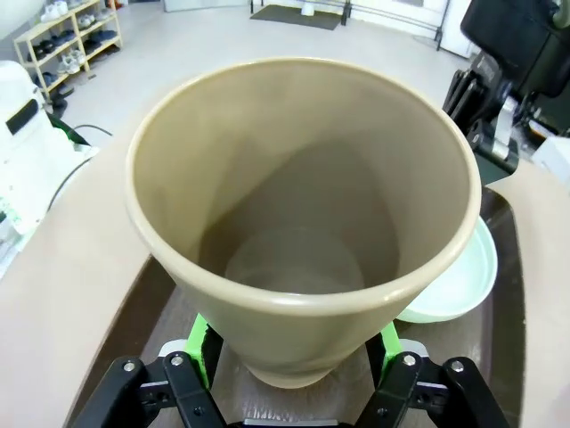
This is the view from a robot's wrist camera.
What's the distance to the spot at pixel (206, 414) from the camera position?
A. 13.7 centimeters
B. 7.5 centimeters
B. 7.5 centimeters
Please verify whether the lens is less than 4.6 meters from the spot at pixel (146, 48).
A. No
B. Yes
B. Yes
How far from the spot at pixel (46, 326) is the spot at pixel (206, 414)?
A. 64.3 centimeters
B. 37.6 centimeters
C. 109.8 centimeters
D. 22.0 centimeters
D. 22.0 centimeters
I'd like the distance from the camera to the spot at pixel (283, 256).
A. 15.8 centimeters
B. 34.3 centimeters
A. 15.8 centimeters
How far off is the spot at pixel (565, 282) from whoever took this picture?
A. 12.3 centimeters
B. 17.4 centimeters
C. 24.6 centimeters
C. 24.6 centimeters
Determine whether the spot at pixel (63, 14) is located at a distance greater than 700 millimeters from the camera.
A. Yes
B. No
A. Yes
